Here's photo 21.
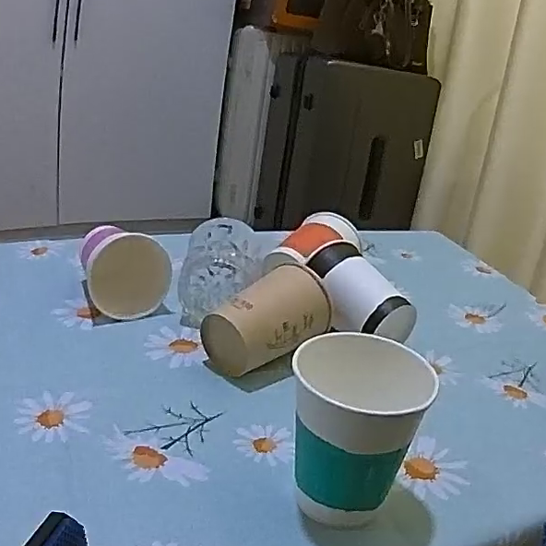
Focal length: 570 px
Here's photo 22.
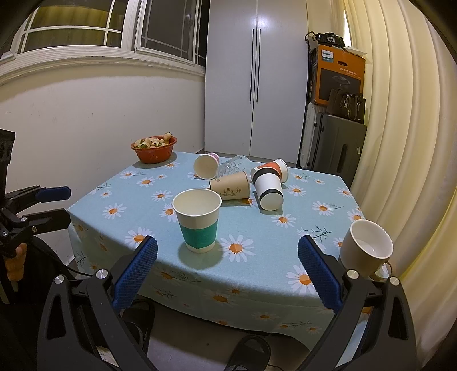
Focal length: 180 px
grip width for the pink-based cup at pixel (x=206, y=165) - 7.5 cm.
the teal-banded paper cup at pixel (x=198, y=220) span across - 6.2 cm.
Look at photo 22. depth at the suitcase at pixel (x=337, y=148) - 104.5 cm.
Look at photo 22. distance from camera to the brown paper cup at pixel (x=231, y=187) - 39.4 cm.
